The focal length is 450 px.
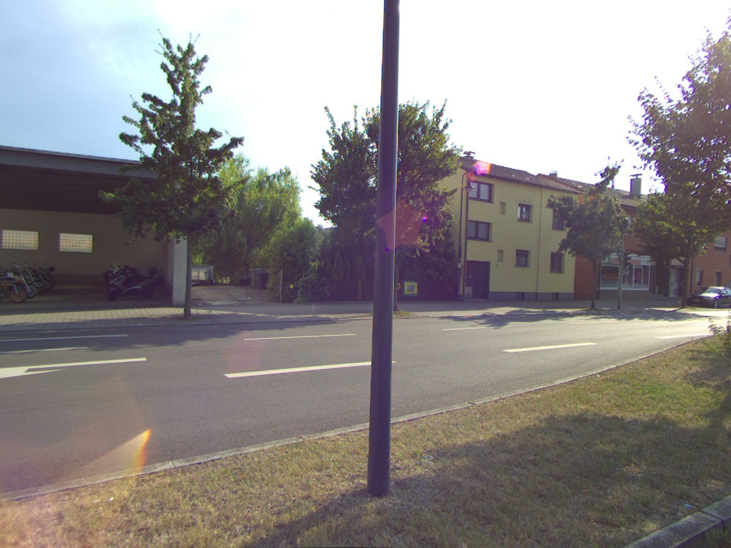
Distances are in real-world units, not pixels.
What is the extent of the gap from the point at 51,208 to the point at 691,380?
119 feet

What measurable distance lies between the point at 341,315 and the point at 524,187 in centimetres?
1814

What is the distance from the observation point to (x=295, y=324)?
42.3 feet

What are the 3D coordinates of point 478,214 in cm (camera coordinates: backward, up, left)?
(-2642, 332, -652)

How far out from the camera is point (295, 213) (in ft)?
87.0

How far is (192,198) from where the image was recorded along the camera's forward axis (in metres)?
13.9

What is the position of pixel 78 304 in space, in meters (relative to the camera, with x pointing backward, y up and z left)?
(-15.27, -1.02, 10.03)

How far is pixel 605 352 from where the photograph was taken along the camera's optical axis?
9198mm

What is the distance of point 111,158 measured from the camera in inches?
634

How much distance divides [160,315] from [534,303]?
1859 cm

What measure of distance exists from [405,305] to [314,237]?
27.7 ft

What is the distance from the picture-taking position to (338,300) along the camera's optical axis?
2085cm

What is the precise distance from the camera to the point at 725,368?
720 cm

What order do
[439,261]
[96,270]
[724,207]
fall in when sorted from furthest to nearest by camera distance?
[96,270]
[439,261]
[724,207]

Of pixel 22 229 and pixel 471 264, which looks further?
pixel 22 229

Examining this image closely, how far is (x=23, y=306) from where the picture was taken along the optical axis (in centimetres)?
1413

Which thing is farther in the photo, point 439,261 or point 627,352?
point 439,261

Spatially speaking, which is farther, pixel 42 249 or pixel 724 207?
pixel 42 249

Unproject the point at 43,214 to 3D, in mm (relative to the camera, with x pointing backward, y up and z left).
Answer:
(-30380, 3946, 22423)

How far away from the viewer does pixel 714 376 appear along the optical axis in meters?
6.63

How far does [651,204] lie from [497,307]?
45.3ft

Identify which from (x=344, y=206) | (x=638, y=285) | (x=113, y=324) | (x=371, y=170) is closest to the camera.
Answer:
(x=371, y=170)

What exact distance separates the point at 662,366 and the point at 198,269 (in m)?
22.1
